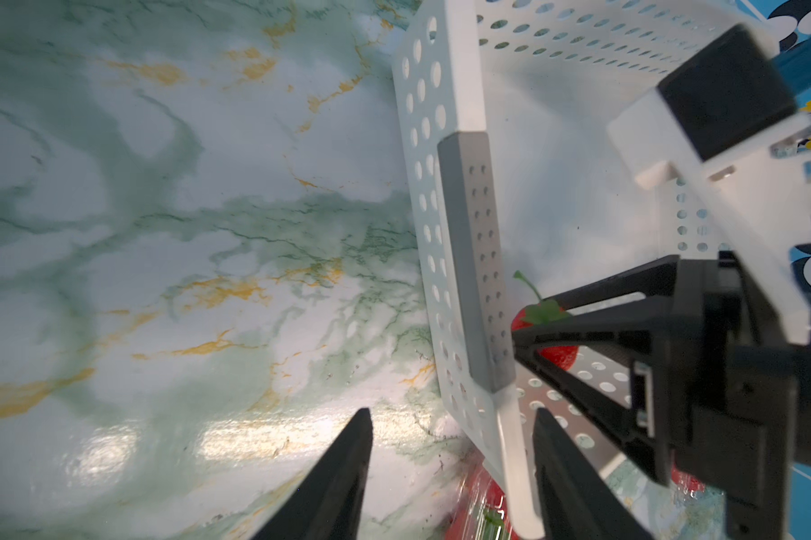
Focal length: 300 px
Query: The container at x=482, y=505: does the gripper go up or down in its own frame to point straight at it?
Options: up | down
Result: down
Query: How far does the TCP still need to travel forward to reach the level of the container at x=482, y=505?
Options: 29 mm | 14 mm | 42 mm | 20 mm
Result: 42 mm
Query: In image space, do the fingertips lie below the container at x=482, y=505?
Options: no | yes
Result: no
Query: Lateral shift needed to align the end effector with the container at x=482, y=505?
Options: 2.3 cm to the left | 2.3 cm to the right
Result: 2.3 cm to the right
